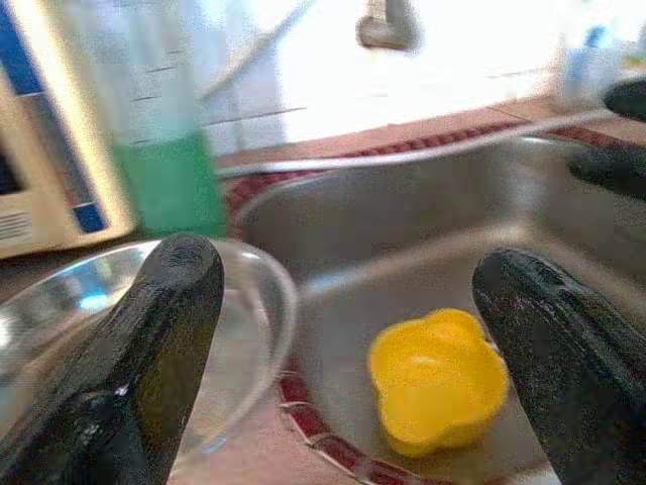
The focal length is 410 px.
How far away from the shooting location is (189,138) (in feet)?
0.862

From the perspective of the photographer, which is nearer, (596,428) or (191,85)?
(596,428)

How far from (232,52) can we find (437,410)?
38.2 centimetres

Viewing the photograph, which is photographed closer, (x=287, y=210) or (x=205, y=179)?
(x=205, y=179)

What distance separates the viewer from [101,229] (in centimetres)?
27.2

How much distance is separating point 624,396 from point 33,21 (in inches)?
11.10

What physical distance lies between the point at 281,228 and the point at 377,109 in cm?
20.8

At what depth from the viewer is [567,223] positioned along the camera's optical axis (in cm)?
48.4

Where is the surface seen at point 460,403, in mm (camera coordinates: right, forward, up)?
(103, 309, -123)

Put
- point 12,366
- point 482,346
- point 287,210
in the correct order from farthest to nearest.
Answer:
point 287,210 → point 482,346 → point 12,366

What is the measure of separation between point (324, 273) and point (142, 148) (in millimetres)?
256

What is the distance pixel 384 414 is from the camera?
0.293 meters

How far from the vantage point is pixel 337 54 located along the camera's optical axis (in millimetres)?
452

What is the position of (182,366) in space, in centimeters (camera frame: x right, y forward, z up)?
(-2.7, 7.4, -2.3)

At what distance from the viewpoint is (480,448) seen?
0.292 m

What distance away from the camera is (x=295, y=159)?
1.425ft

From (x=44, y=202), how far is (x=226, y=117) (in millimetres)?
230

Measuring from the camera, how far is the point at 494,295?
0.093m

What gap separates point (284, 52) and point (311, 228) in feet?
0.626

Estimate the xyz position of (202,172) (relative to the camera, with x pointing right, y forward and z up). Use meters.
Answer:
(-0.086, 0.279, 0.049)

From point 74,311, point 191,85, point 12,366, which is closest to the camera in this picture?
point 12,366

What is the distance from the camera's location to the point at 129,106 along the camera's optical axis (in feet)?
0.783
